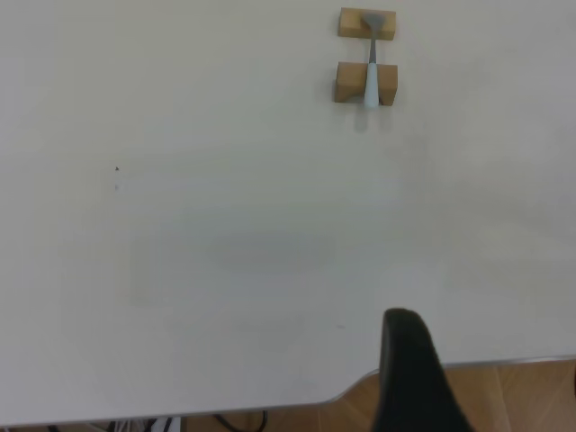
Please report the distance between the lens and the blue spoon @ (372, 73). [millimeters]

Roughly 547 mm

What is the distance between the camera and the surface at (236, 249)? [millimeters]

Roughly 507 mm

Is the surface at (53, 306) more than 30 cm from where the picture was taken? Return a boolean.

True

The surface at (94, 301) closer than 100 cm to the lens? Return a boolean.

True

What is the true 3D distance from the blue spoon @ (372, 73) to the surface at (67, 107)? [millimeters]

Roughly 312 mm

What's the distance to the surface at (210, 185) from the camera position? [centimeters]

Roughly 53.5 cm

